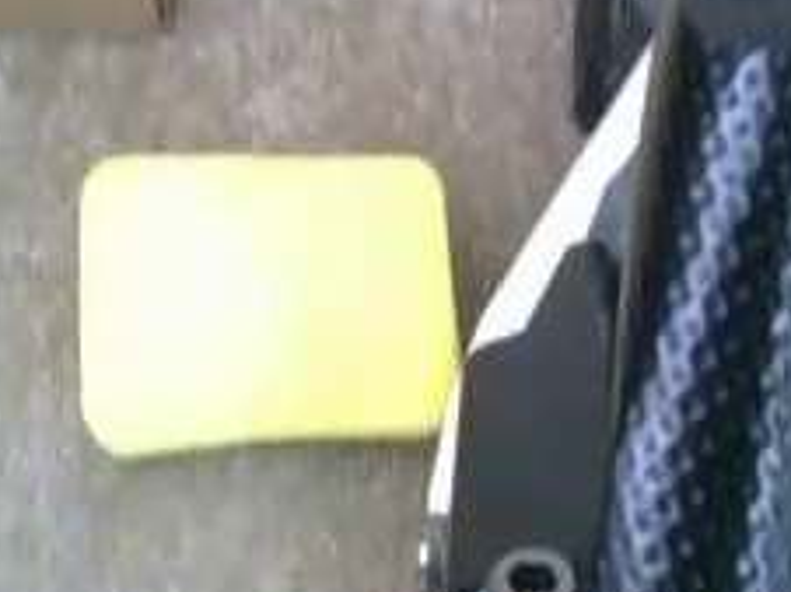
**How far away does the yellow sponge at 264,292 sit from the point where this was shot? Use mm.**
348 mm

**I'm curious how long the yellow sponge at 264,292 is. Use mm.**
112 mm

